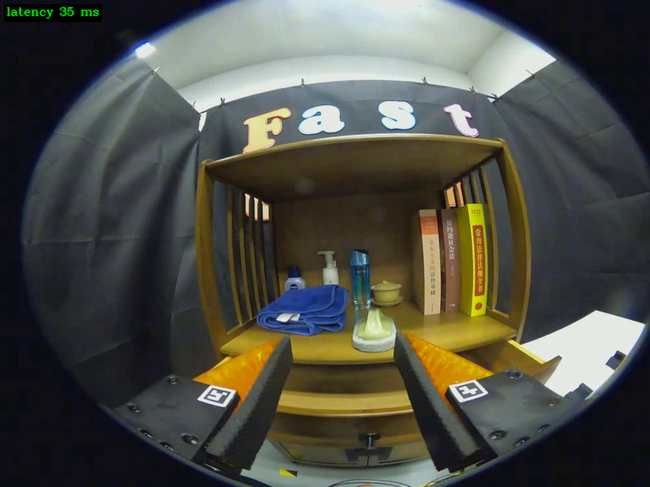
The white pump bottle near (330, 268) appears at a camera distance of 640 mm.
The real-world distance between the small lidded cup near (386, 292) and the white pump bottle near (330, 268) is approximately 180 mm.
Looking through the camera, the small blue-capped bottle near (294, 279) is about 647 mm away.
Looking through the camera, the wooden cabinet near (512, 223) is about 283 mm away.
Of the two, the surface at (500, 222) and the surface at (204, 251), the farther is the surface at (500, 222).
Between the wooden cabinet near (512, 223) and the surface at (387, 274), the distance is 421 mm.
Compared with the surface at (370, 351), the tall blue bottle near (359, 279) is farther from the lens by 289 mm.
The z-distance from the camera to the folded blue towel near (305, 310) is 445 mm.
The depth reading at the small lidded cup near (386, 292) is 563 mm.
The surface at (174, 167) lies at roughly 931 mm from the camera.
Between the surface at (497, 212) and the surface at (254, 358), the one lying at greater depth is the surface at (497, 212).
